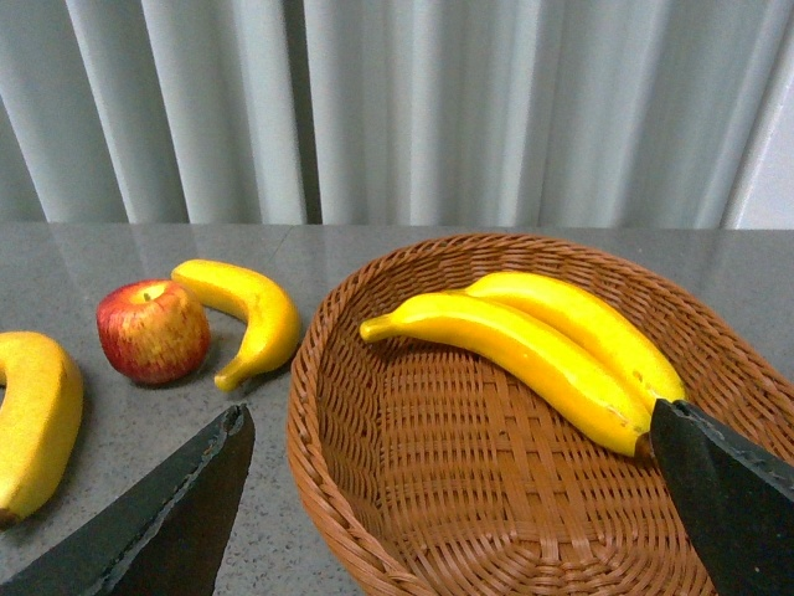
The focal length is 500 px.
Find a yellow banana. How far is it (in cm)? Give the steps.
Position in the image: (575, 311)
Edges: (496, 272), (685, 394)
Apparent size = sqrt((685 - 496)^2 + (394 - 272)^2) = 225 px
Actual size ≈ 16.6 cm
Distance from the camera = focal length * actual size / apparent size = 500 * 16.6 / 225 = 36.9 cm
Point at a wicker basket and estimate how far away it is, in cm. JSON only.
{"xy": [444, 483], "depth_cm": 27.1}
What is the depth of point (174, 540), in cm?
7.3
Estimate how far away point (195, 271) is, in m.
0.440
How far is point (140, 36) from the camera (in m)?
0.564
